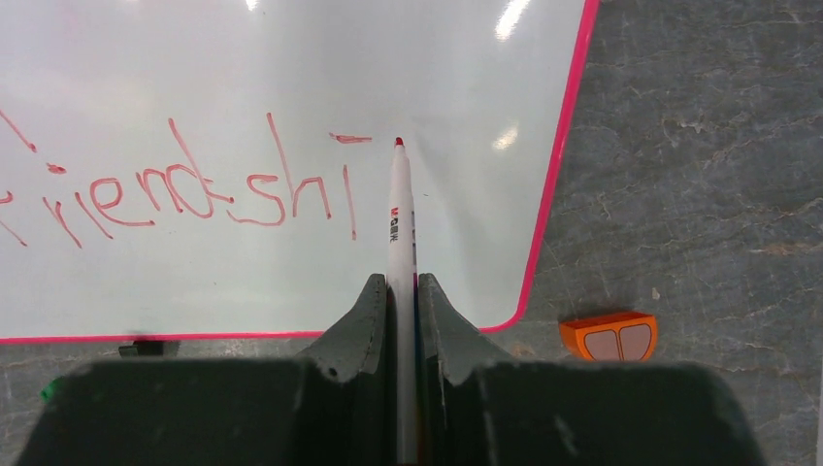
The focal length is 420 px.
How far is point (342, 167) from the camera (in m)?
0.20
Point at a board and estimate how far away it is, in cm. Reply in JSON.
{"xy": [207, 116], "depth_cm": 18.6}
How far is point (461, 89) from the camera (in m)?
0.18
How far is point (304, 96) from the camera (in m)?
0.18
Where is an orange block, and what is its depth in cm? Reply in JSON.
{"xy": [615, 337], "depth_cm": 31.3}
